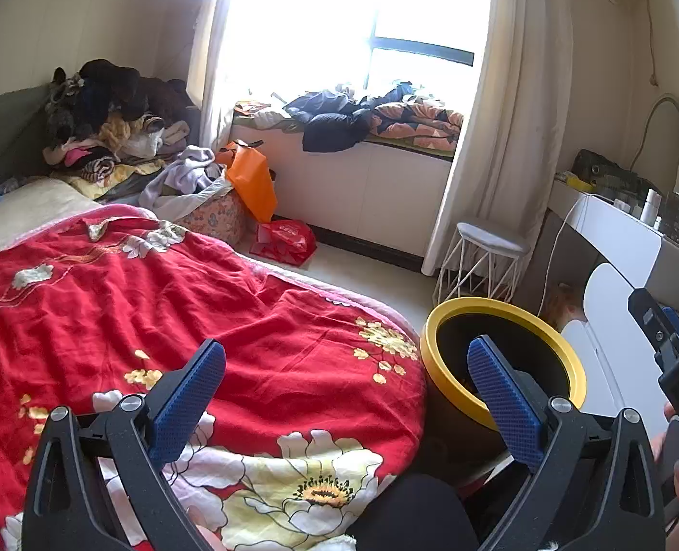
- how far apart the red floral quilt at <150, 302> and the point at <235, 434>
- Approximately 23.6 cm.
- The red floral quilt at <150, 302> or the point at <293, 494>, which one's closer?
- The point at <293, 494>.
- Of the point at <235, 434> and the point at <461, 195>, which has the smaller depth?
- The point at <235, 434>.
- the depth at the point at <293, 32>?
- Approximately 184.5 cm.
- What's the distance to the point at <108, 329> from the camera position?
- Approximately 27.8 cm.
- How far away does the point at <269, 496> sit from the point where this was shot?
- Approximately 17.6 cm.
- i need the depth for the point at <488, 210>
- Approximately 127.9 cm.
